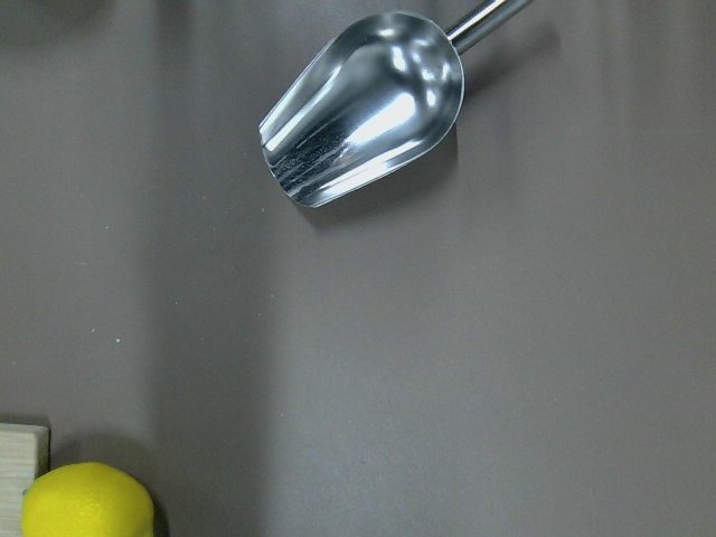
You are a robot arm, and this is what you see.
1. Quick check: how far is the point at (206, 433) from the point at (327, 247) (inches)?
6.4
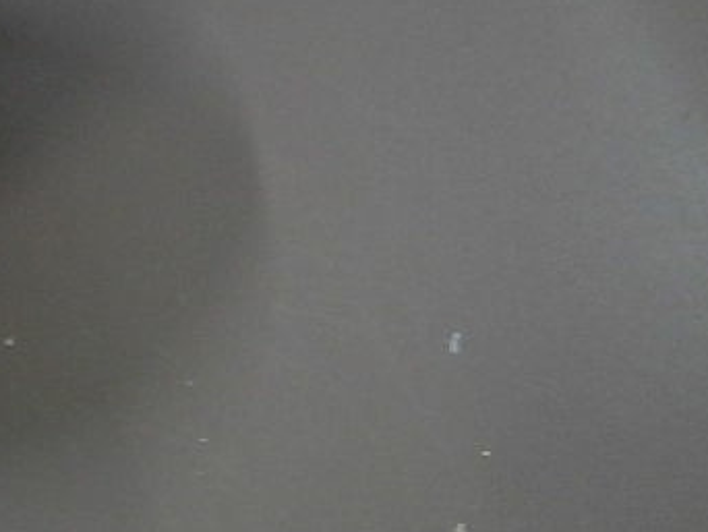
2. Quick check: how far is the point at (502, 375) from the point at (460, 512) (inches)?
1.8
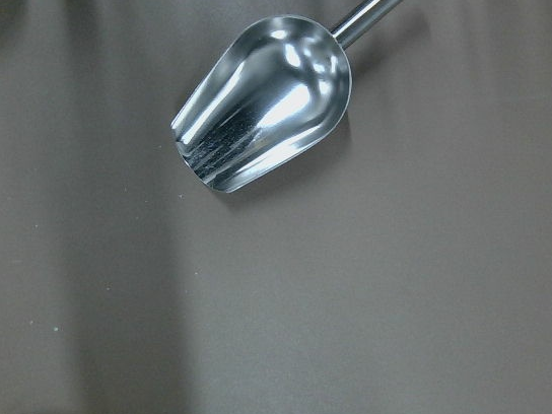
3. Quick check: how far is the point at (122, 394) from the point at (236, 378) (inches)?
3.6
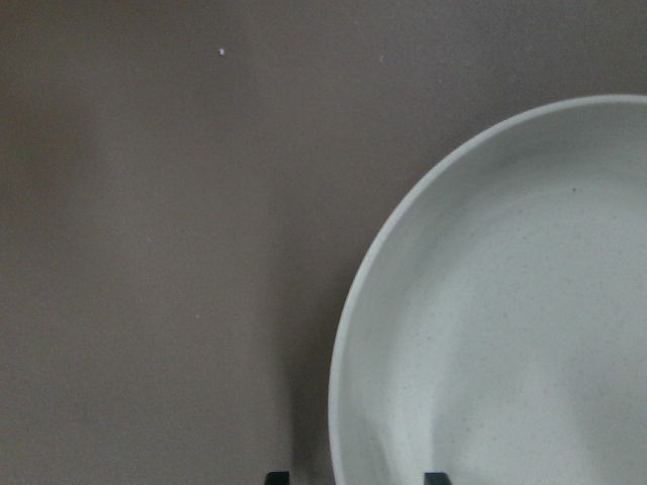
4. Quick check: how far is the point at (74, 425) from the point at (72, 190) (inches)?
3.2
